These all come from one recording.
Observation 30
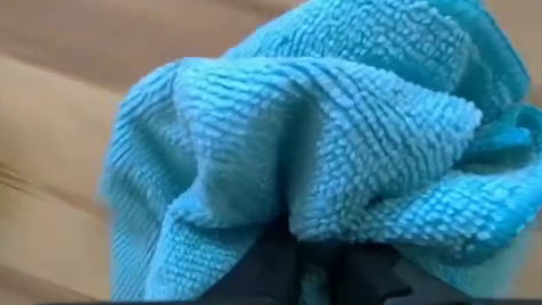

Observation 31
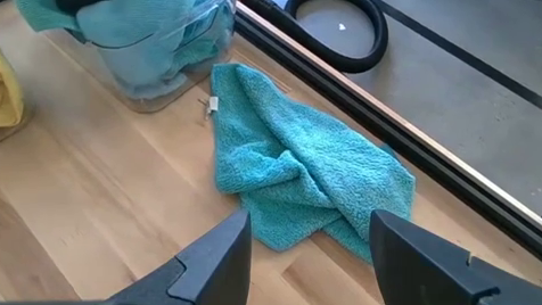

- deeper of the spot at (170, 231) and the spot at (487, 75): the spot at (487, 75)
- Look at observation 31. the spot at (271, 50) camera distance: 467 mm
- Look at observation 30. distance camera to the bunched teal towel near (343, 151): 77 mm
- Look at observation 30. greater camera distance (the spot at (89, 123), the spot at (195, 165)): the spot at (89, 123)
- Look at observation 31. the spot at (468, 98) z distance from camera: 1589 mm
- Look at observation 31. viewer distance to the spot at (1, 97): 377 mm
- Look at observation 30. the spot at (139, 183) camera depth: 96 mm
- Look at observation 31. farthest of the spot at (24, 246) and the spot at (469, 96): the spot at (469, 96)
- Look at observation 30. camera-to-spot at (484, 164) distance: 93 mm
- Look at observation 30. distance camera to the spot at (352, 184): 78 mm
